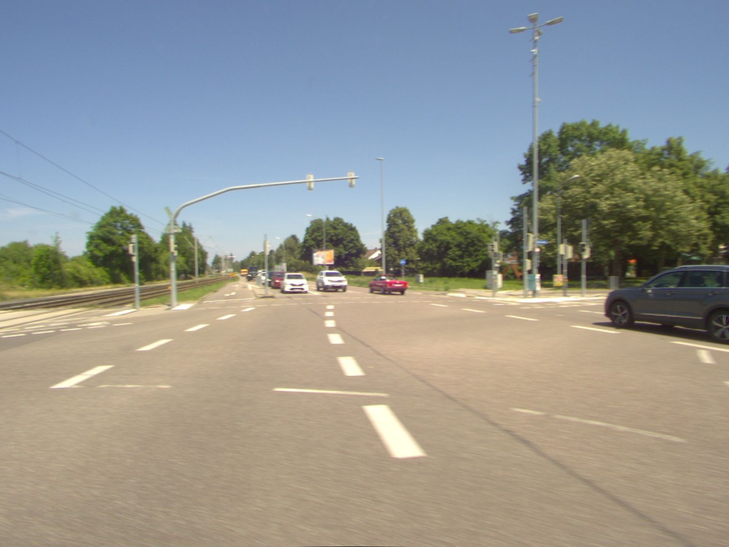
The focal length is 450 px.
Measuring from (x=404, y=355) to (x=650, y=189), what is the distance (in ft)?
118

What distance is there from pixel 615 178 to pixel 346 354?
137 ft

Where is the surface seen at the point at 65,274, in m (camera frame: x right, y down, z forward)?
(-32.07, 0.08, 47.06)

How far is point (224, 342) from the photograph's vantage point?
31.9 feet

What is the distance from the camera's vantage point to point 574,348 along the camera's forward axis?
29.0ft

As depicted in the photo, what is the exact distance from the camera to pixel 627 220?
37.4 m

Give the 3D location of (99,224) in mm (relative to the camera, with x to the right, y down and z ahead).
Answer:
(-36345, -6475, 60276)

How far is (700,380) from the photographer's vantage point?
635 centimetres

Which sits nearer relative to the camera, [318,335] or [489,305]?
[318,335]

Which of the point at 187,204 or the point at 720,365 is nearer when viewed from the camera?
the point at 720,365

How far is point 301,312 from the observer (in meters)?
16.3

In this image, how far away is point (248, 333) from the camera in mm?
10959

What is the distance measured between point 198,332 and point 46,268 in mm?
41989

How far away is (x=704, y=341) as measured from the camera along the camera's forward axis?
1014cm

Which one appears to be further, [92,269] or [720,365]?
[92,269]

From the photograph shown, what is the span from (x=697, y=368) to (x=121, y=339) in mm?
11509

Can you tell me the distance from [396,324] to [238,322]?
15.6 feet

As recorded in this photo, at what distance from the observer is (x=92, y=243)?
59.3 m

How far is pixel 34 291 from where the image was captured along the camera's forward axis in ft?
118

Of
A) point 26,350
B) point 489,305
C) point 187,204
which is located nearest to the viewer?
point 26,350

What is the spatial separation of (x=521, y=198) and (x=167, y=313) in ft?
194

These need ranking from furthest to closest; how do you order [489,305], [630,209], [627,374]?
[630,209] → [489,305] → [627,374]

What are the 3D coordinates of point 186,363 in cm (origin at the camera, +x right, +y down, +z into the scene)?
(-301, 146, 743)
